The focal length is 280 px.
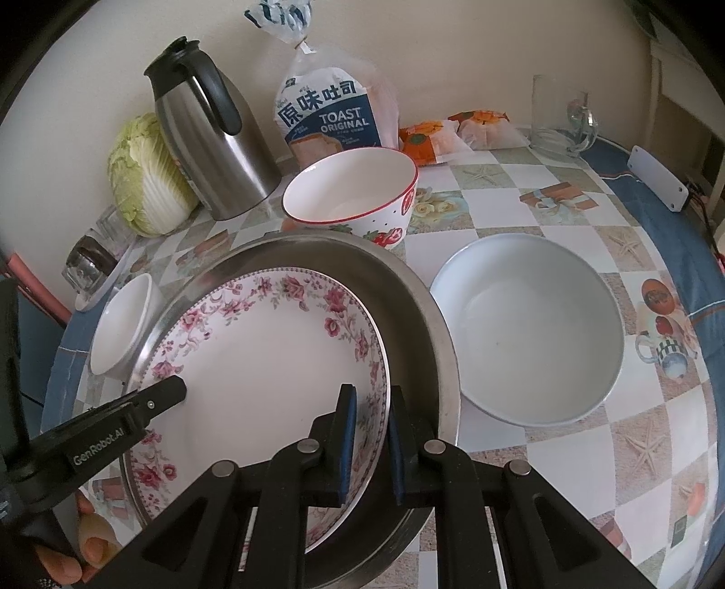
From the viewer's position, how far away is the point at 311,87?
21.4 cm

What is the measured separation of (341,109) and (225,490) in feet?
1.06

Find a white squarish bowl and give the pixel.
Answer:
(120, 322)

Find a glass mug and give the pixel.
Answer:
[562,118]

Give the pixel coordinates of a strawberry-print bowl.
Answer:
(349, 186)

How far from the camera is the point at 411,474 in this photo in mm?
70

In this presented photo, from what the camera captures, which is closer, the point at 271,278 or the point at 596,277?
the point at 596,277

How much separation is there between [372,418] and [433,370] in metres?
0.04

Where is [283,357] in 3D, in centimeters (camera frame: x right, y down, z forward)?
(-5.2, 2.4, 16.8)

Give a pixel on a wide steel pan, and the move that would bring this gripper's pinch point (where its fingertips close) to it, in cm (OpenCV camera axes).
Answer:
[435,326], offset (3.0, -3.3, -0.6)

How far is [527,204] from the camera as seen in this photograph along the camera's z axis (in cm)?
23.6

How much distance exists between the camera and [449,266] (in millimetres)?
149

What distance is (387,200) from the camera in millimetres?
244

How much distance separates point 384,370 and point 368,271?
0.06 meters

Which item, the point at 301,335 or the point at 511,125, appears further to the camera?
the point at 511,125

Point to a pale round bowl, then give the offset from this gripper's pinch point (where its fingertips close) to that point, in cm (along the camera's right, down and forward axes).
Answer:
(526, 331), offset (9.9, -2.9, 2.6)

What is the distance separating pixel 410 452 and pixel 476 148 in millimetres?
377

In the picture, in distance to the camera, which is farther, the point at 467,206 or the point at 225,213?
the point at 225,213

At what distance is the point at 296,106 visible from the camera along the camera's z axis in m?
0.23

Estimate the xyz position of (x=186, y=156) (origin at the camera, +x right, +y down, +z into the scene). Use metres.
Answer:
(-0.236, -0.212, 0.258)

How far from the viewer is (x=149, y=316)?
19.3 centimetres

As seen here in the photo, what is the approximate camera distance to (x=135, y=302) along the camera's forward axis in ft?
0.77
